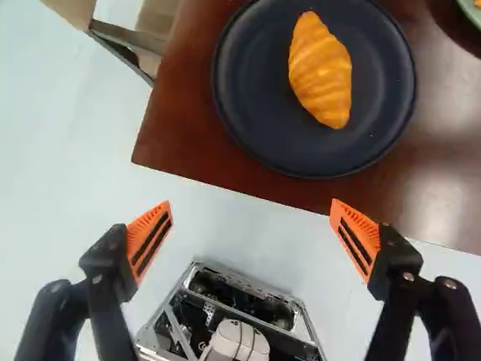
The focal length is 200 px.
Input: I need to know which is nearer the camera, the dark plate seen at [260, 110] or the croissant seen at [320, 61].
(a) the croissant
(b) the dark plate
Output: a
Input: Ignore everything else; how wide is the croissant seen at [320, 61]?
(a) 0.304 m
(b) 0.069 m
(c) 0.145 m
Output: b
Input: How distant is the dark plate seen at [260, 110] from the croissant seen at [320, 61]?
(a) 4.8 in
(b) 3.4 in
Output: b
